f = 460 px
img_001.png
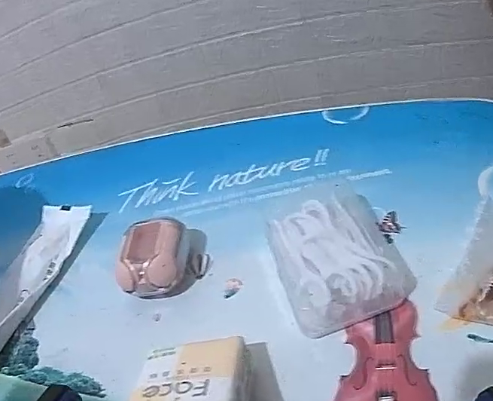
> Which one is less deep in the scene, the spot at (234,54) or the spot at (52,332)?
The closer one is the spot at (52,332).
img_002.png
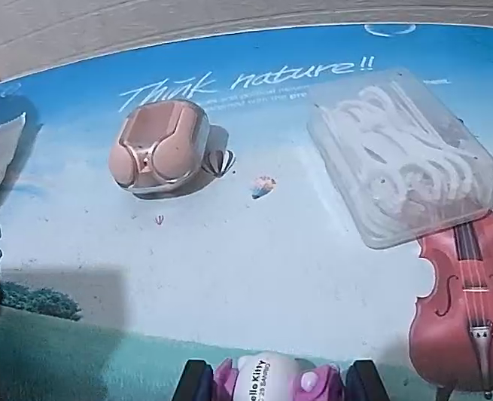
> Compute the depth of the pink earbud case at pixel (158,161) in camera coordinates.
Roughly 0.186 metres from the viewpoint.
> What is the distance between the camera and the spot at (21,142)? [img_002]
Somewhere near 0.279 metres.
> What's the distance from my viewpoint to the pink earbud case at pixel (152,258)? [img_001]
Estimated at 0.244 metres.
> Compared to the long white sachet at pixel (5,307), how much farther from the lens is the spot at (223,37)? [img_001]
It's 0.493 metres farther away.
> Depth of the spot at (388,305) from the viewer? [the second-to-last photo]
Somewhere near 0.205 metres.
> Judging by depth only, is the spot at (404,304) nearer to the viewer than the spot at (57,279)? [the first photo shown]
yep
